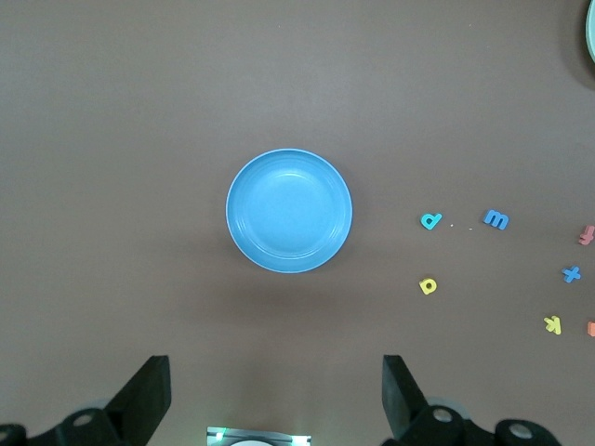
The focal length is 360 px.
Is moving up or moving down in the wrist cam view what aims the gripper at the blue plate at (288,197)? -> up
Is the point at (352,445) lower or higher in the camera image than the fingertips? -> lower
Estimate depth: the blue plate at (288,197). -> roughly 0.578 m
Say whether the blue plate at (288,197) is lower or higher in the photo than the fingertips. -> higher
